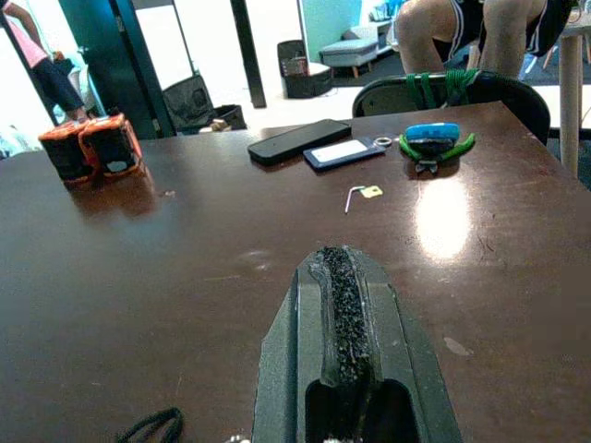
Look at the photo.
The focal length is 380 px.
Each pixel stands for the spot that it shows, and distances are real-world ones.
- measured distance pixel (473, 148) to pixel (398, 180): 12.4cm
- depth to pixel (234, 177): 55.2cm
- camera range to pixel (499, 420): 19.2cm
- line length pixel (234, 177) to pixel (457, 216): 31.6cm
